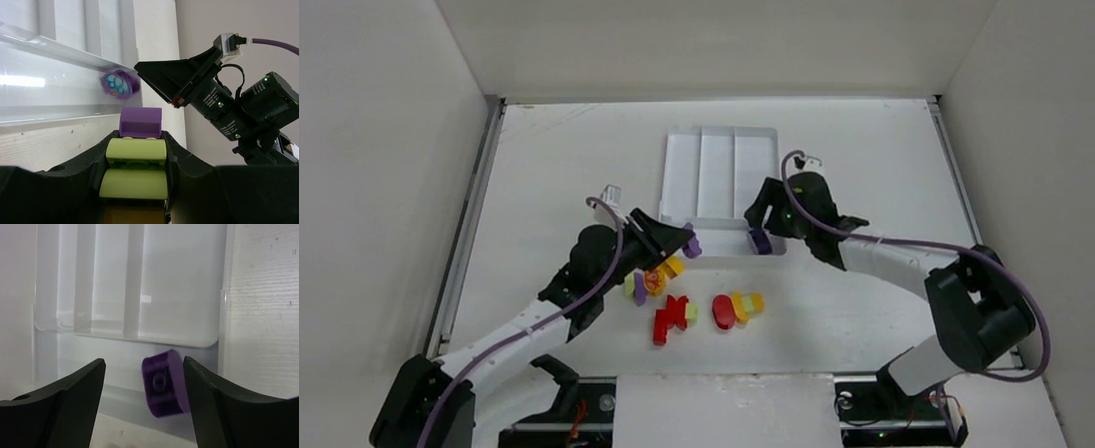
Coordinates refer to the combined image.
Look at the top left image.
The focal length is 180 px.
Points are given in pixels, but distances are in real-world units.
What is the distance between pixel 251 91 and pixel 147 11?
0.40 metres

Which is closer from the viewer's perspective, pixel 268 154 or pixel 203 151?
pixel 268 154

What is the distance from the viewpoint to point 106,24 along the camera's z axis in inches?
13.88

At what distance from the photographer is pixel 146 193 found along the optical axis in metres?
0.09

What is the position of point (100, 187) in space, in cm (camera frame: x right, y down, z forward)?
(-2.3, 3.4, 8.3)

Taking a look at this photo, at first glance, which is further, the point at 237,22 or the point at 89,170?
the point at 237,22

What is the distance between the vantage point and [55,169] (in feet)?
0.23

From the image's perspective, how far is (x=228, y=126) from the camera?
29.1 cm

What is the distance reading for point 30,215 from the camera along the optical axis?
40mm

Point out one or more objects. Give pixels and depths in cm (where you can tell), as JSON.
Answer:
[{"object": "purple-and-green lego", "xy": [140, 122], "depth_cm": 14.3}, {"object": "thin purple cable", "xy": [275, 42]}]

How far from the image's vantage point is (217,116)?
0.29 metres

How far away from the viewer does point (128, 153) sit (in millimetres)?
98

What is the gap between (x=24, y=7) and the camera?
0.724ft

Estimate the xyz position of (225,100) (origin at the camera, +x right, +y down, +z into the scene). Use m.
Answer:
(0.114, -0.022, 0.279)

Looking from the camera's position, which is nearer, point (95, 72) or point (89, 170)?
point (89, 170)

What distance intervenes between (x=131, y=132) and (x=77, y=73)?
0.628 ft

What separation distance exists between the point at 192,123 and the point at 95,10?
1.986ft

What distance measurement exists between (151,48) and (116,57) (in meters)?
0.19
